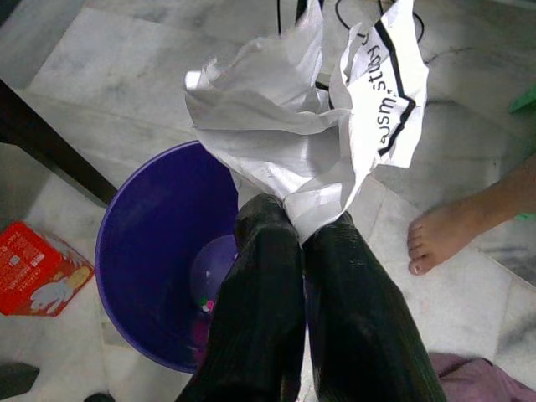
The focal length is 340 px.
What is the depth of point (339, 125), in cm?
9.3
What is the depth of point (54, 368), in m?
0.607
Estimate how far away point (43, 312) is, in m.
0.588
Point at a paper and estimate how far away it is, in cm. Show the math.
Location: (295, 148)
Endpoints: (228, 167), (419, 53)
Size in pixels = √((419 - 228)² + (167 - 53)²) = 222 px
Actual size ≈ 6.9 cm
Distance from the camera = focal length × actual size / size in pixels = 340 × 6.9 / 222 = 10.6 cm
